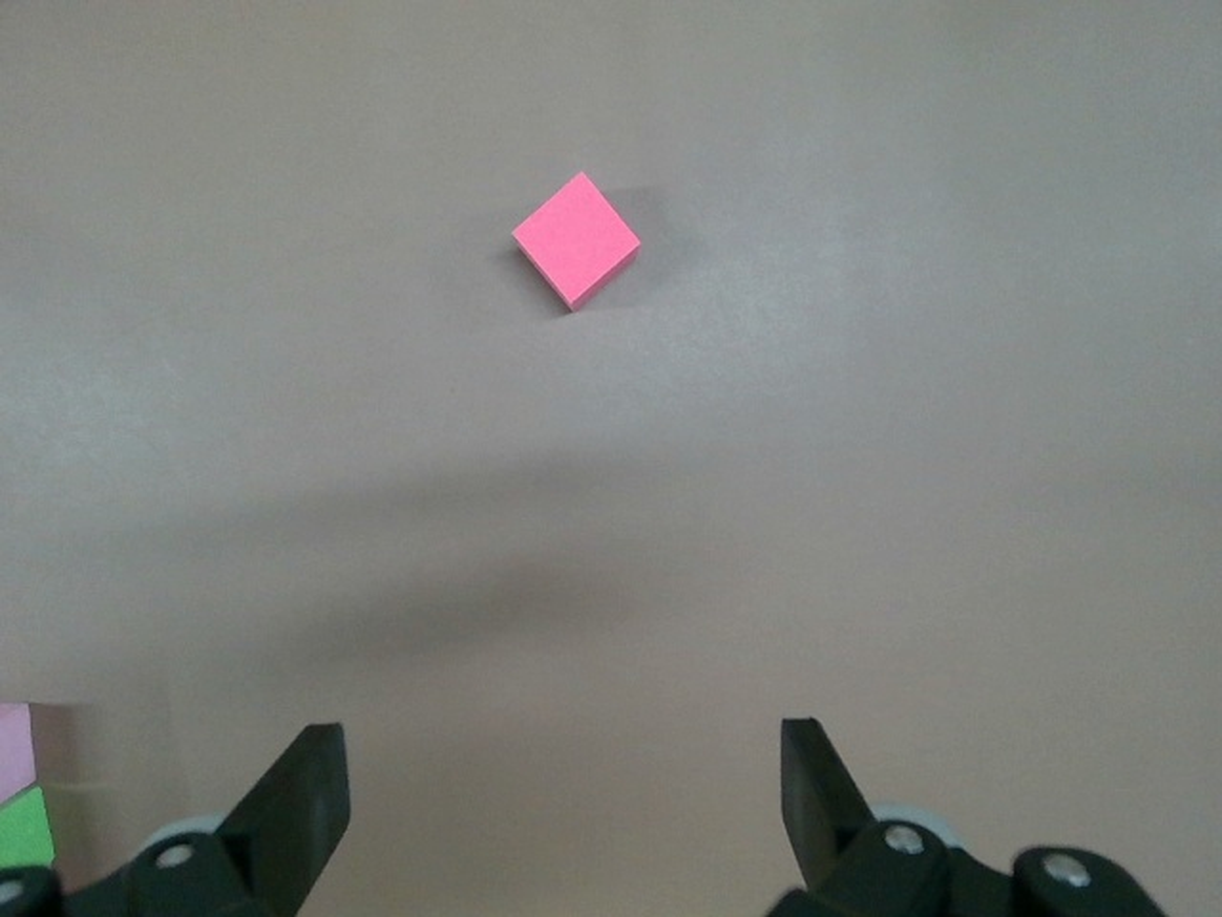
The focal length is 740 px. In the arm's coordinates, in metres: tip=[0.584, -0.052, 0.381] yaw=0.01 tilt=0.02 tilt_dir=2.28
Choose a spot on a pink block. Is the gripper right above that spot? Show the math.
Pink block: at (579, 243)
Where the gripper would land: (604, 491)
Gap right in the picture ≈ -0.013 m
Gap up in the picture ≈ 0.168 m
Picture right, in the arm's axes = (cos(yaw), sin(yaw)) = (cos(0.01), sin(0.01)) = (1.000, 0.010)
Picture up, in the arm's axes = (-sin(yaw), cos(yaw)) = (-0.010, 1.000)
Move = gap right × picture right + gap up × picture up = -0.013 × (1.000, 0.010) + 0.168 × (-0.010, 1.000) = (-0.015, 0.168) m
Target = tip + move = (0.584, -0.052) + (-0.015, 0.168) = (0.569, 0.116) m
Length of the move = √((-0.015)² + 0.168²) = 0.169 m
Lined up (within 0.02 m)? 0.169 ≥ 0.02, so no
